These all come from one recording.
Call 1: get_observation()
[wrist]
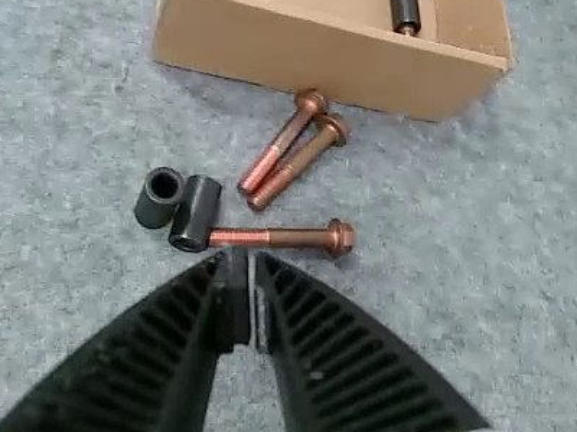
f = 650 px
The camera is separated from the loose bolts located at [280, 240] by 31.0 cm.
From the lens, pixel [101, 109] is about 30.7 cm away.
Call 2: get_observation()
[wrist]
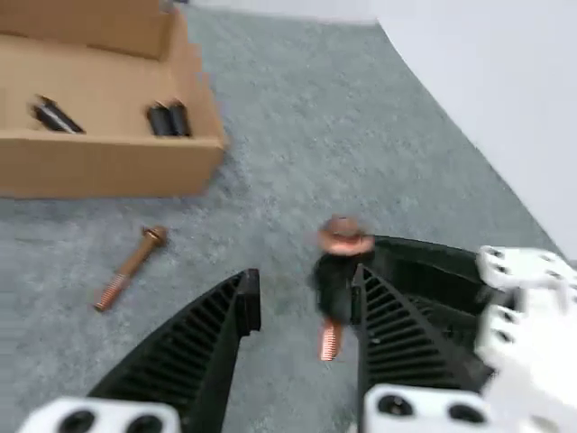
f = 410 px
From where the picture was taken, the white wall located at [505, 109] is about 57.3 cm away.
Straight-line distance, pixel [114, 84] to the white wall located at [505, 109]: 50.6 cm.
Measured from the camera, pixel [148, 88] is 42.9 cm away.
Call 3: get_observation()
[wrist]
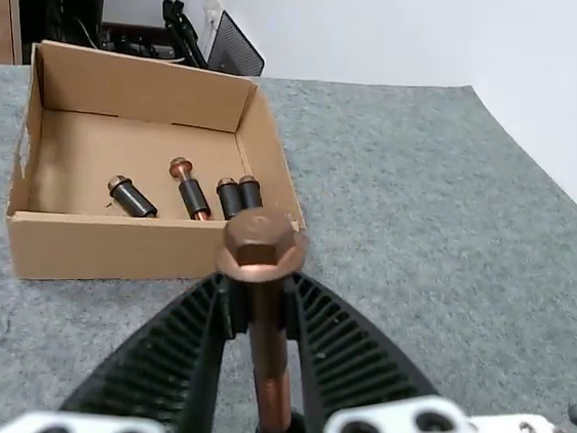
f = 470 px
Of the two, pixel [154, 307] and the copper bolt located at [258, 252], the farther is pixel [154, 307].
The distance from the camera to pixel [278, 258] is 11.4 cm.
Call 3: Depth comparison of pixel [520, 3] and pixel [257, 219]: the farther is pixel [520, 3].
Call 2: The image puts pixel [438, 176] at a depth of 54.1 cm.
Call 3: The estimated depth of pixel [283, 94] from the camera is 58.5 cm.
